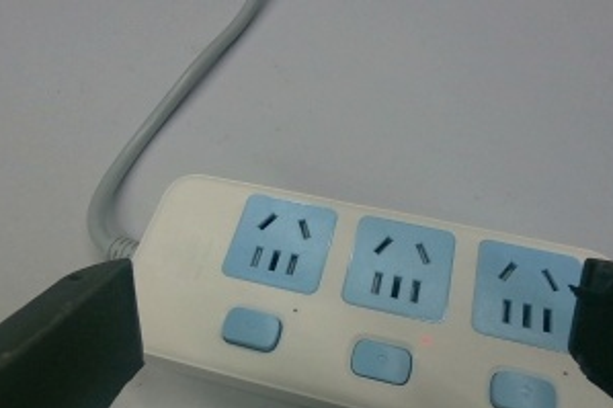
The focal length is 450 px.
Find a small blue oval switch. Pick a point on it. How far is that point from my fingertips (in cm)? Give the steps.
Where the fingertips would meet: at (350, 271), depth ≈ 11.2 cm
Small blue oval switch: at (251, 327), depth ≈ 14.2 cm
Ahead = object depth - fingertip depth = 14.2 - 11.2 = 3.0 cm
Right of the fingertips ≈ -2.9 cm
Down from the fingertips ≈ 1.9 cm
Total distance = sqrt(ahead^2 + right^2 + down^2) = sqrt(3.0^2 + (-2.9)^2 + 1.9^2) = 4.6 cm
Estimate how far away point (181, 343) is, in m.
0.14
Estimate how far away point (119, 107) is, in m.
0.23
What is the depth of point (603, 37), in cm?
24.3
